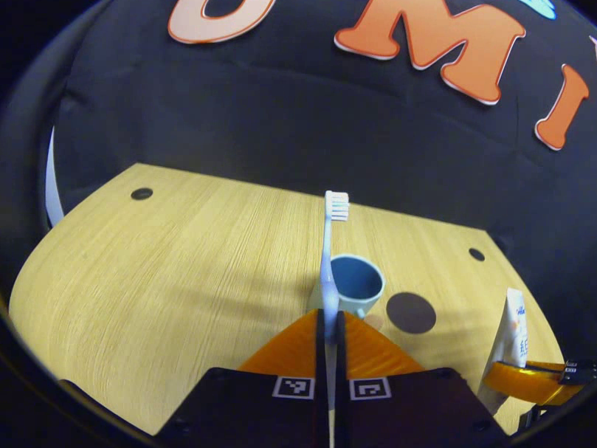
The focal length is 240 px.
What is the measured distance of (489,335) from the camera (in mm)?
282

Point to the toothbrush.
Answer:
(328, 260)

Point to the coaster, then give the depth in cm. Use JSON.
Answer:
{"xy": [409, 312], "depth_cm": 33.5}

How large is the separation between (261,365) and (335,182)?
49.3 centimetres

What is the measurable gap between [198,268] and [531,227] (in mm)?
941

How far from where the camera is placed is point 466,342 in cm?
27.4

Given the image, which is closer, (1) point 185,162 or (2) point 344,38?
(2) point 344,38

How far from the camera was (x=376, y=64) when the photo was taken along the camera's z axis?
1.134 feet

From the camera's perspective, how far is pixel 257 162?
0.526 metres

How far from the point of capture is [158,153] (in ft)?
1.748

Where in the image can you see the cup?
(355, 283)

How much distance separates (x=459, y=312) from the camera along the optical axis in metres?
0.332

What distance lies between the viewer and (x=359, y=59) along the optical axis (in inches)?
13.59

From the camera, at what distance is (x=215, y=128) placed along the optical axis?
0.479m

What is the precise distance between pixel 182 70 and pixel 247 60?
0.552ft

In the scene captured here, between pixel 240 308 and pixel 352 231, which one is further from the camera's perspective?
pixel 352 231

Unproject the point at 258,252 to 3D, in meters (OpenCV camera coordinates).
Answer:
(-0.073, 0.058, 0.421)

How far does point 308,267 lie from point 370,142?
0.318m

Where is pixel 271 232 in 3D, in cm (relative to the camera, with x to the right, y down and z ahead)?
(-5.2, 2.0, 45.9)
